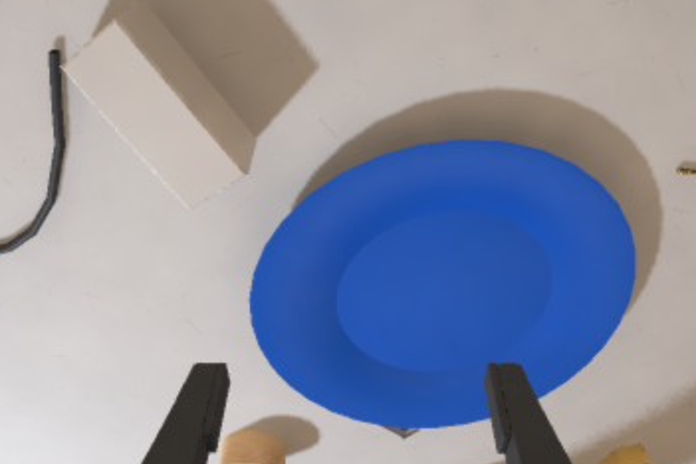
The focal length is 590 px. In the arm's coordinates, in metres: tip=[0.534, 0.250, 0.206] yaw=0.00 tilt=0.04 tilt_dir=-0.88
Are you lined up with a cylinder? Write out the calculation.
Cylinder: at (252, 463)
Going straight down, the gripper lands at: (349, 133)
Gap right in the image ≈ -0.063 m
Gap up in the image ≈ -0.218 m
Image right, in the arm's axes = (cos(yaw), sin(yaw)) = (cos(0.00), sin(0.00)) = (1.000, 0.000)
Image up, in the arm's axes = (-sin(yaw), cos(yaw)) = (0.000, 1.000)
Move = gap right · image right + gap up · image up = -0.063 · (1.000, 0.000) + (-0.218) · (0.000, 1.000) = (-0.063, -0.218) m
Target = tip + move = (0.534, 0.250) + (-0.063, -0.218) = (0.471, 0.032) m
Length of the move = √((-0.063)² + (-0.218)²) = 0.227 m
Lined up (within 0.02 m)? 0.227 ≥ 0.02, so no
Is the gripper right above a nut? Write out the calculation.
Nut: at (625, 463)
Going straight down, the gripper lands at: (349, 133)
Gap right in the image ≈ 0.212 m
Gap up in the image ≈ -0.272 m
Image right, in the arm's axes = (cos(yaw), sin(yaw)) = (cos(0.00), sin(0.00)) = (1.000, 0.000)
Image up, in the arm's axes = (-sin(yaw), cos(yaw)) = (0.000, 1.000)
Move = gap right · image right + gap up · image up = 0.212 · (1.000, 0.000) + (-0.272) · (0.000, 1.000) = (0.212, -0.272) m
Target = tip + move = (0.534, 0.250) + (0.212, -0.272) = (0.746, -0.022) m
Length of the move = √(0.212² + (-0.272)²) = 0.345 m
Lined up (within 0.02 m)? 0.345 ≥ 0.02, so no
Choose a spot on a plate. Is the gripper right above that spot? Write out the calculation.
Plate: at (441, 280)
Going straight down, the gripper lands at: (349, 133)
Gap right in the image ≈ 0.046 m
Gap up in the image ≈ -0.081 m
Image right, in the arm's axes = (cos(yaw), sin(yaw)) = (cos(0.00), sin(0.00)) = (1.000, 0.000)
Image up, in the arm's axes = (-sin(yaw), cos(yaw)) = (0.000, 1.000)
Move = gap right · image right + gap up · image up = 0.046 · (1.000, 0.000) + (-0.081) · (0.000, 1.000) = (0.046, -0.081) m
Target = tip + move = (0.534, 0.250) + (0.046, -0.081) = (0.580, 0.169) m
Length of the move = √(0.046² + (-0.081)²) = 0.093 m
Lined up (within 0.02 m)? 0.093 ≥ 0.02, so no
